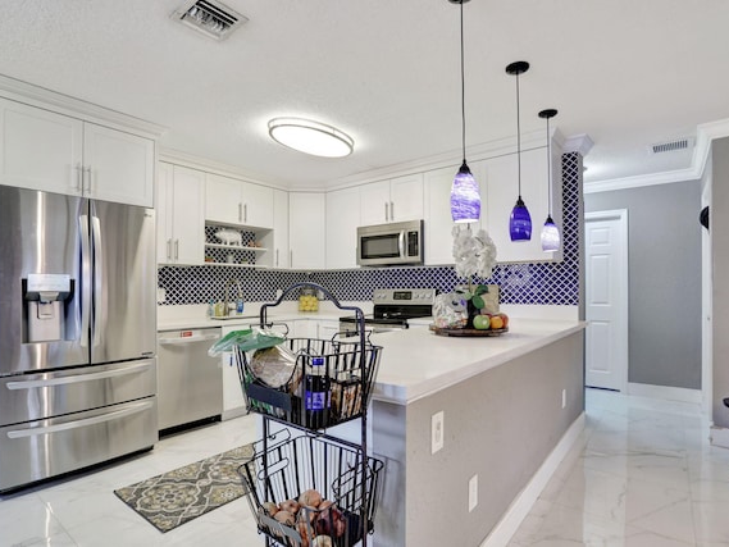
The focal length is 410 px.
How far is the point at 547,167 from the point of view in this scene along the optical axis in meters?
3.16

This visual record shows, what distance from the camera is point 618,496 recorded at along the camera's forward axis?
7.43ft

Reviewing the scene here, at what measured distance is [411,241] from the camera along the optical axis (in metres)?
3.87

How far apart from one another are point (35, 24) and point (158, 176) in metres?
1.43

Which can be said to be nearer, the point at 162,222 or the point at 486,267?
the point at 486,267

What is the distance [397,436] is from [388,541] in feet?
0.99

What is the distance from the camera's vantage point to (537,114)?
2.83 meters

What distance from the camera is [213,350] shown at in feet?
3.30

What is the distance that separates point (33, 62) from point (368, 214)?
2808 millimetres

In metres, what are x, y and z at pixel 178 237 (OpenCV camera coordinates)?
(-1.62, -0.31, 3.61)

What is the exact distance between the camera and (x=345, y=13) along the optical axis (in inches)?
70.1

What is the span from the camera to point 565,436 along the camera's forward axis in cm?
281

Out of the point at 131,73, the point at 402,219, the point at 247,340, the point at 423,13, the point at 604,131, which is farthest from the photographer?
the point at 402,219

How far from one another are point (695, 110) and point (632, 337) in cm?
256

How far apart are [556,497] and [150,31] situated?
3123mm

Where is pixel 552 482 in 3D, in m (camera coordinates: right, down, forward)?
(1.11, 1.23, 2.40)

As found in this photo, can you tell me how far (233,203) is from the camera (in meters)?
4.07

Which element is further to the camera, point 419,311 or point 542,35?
point 419,311

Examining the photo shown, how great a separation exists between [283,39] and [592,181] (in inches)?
154

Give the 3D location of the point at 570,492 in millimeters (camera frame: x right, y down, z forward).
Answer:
(1160, 1231, 2295)

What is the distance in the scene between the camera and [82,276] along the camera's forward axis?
2.57m

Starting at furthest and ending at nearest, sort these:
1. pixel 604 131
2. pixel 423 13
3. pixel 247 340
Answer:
pixel 604 131 → pixel 423 13 → pixel 247 340

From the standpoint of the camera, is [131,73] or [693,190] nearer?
[131,73]
